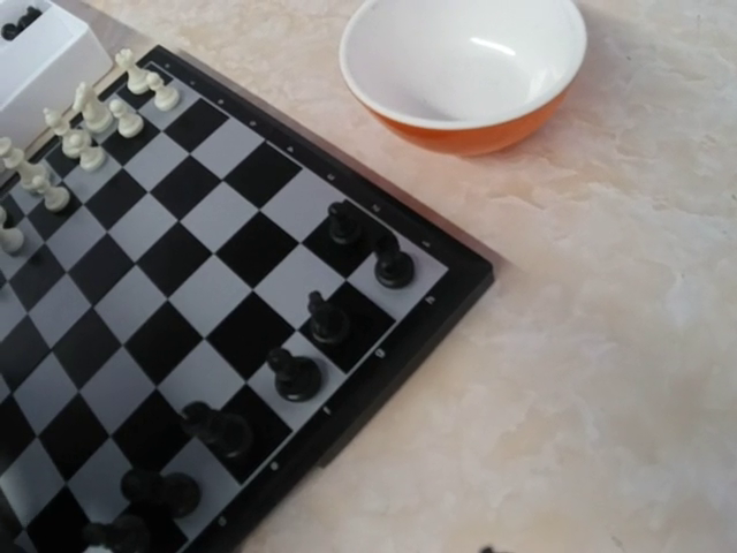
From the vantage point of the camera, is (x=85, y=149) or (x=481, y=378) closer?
(x=481, y=378)

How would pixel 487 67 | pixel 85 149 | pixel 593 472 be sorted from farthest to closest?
1. pixel 85 149
2. pixel 487 67
3. pixel 593 472

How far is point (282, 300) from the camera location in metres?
0.265

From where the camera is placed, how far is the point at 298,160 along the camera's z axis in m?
0.301

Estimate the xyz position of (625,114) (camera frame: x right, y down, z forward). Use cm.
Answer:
(14.0, -8.7, 29.2)

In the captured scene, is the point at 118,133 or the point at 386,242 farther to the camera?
the point at 118,133

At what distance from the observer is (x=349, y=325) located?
0.249 metres

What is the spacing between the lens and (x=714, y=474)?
8.20 inches

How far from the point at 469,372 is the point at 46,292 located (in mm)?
227

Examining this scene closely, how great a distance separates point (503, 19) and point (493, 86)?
3.7cm

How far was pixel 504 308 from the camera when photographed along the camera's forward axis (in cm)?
25.9

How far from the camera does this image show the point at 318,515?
9.26 inches

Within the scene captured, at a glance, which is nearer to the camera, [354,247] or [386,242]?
[386,242]

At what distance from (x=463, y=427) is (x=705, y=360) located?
109 millimetres

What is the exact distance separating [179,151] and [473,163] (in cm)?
16.5

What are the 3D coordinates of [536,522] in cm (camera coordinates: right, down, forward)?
(6.8, 9.7, 21.7)

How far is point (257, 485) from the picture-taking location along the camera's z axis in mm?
229

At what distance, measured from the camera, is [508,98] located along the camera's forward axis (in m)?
0.296

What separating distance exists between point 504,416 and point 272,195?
0.155 m

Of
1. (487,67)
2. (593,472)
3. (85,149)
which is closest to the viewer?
(593,472)

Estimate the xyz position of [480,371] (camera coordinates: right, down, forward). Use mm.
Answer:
(51, 41, 249)

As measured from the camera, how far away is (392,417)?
24.8 centimetres

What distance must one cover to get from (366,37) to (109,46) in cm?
24.4
